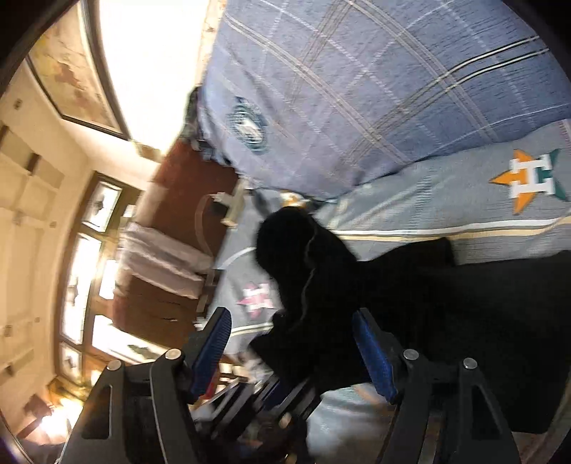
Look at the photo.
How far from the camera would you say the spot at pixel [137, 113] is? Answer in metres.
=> about 0.891 metres
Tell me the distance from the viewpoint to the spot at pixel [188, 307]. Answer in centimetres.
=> about 71.8 centimetres
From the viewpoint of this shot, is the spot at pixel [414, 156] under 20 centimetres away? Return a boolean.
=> false
